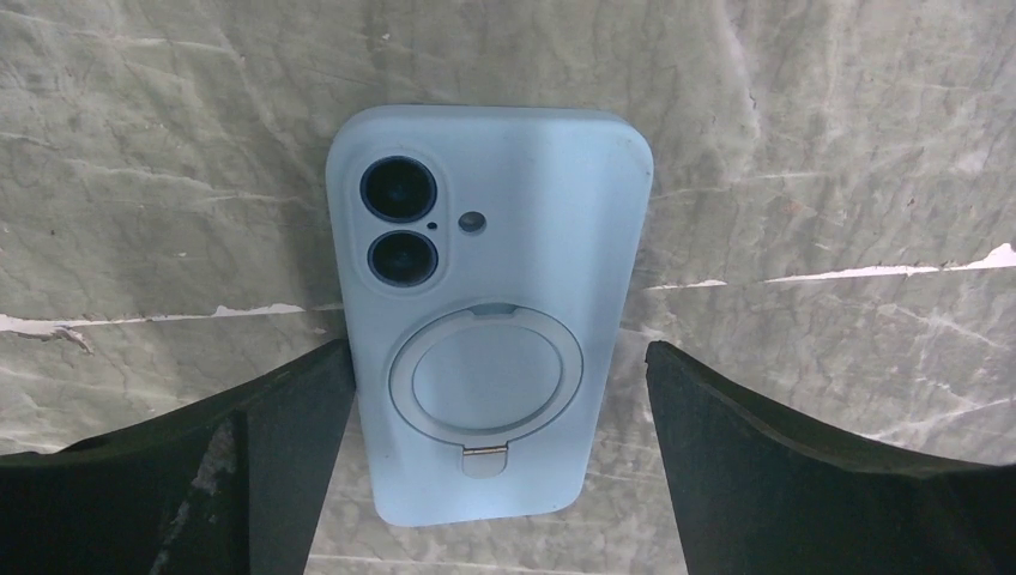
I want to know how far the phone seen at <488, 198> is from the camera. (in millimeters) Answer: 118 millimeters
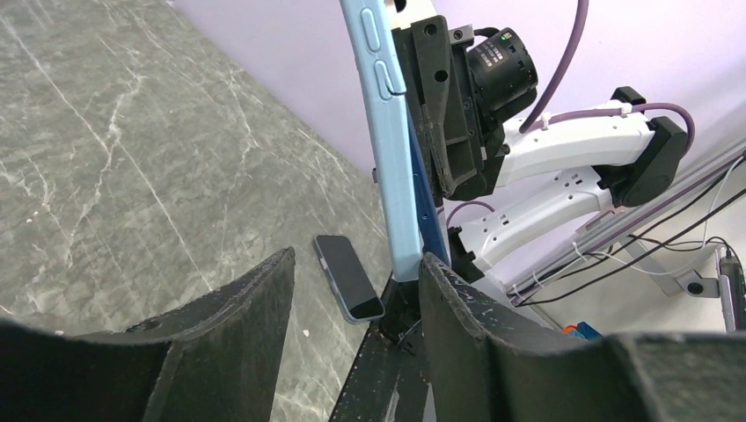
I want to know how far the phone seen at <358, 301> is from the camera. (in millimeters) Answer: 551 millimeters
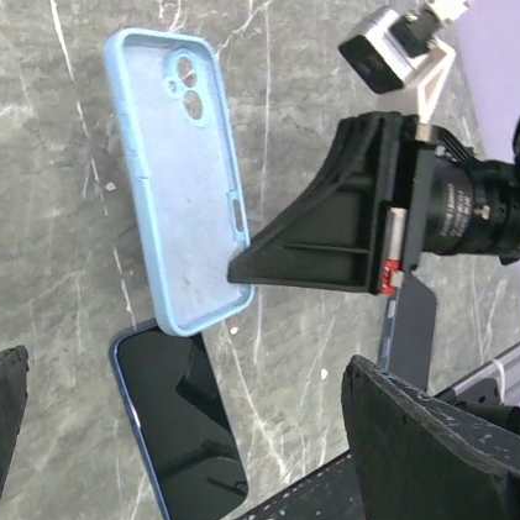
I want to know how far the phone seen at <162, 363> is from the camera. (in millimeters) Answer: 365 millimeters
